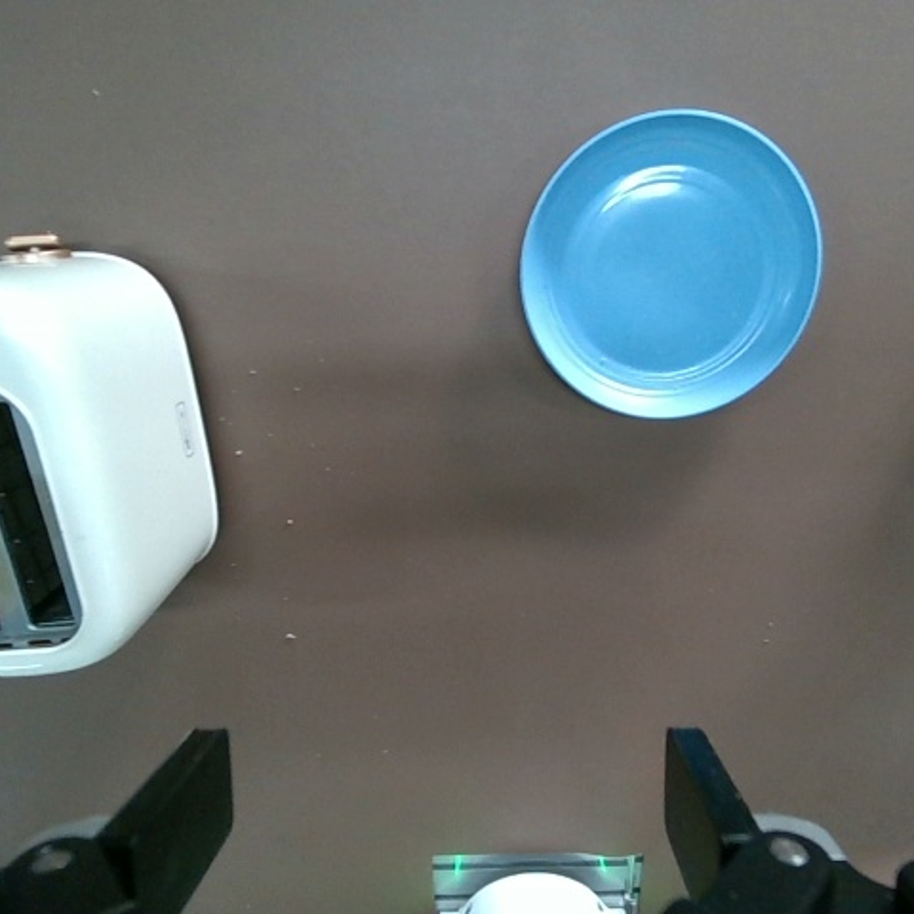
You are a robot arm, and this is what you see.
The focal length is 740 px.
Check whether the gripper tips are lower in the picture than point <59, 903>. no
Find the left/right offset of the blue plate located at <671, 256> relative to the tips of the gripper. 0.128 metres right
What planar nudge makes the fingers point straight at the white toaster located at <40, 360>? 0.215 metres left / 0.096 metres up
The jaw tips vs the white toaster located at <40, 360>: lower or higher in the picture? lower
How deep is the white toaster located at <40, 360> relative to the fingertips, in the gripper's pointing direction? 0.205 metres
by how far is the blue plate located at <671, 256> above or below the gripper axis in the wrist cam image 0.174 metres up
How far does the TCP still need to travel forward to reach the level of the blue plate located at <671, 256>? 0.353 metres
